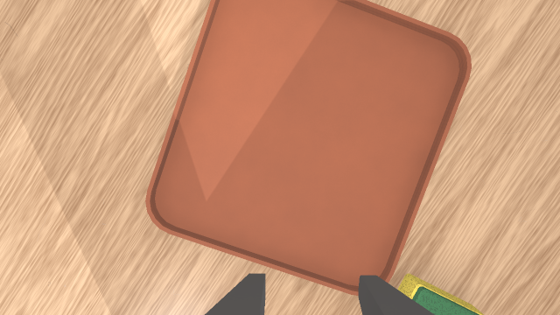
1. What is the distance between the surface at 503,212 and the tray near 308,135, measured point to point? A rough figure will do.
16 cm
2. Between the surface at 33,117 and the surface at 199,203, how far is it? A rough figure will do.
14 cm
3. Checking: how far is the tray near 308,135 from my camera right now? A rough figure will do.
22 cm
